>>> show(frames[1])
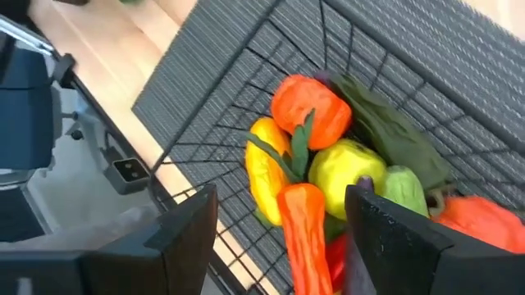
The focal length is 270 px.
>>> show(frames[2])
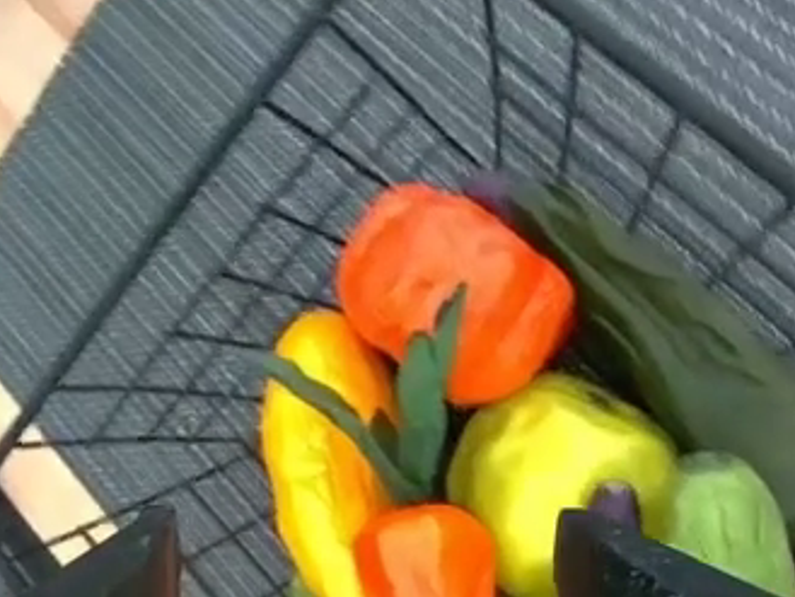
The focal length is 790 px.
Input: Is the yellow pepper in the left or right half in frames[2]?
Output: right
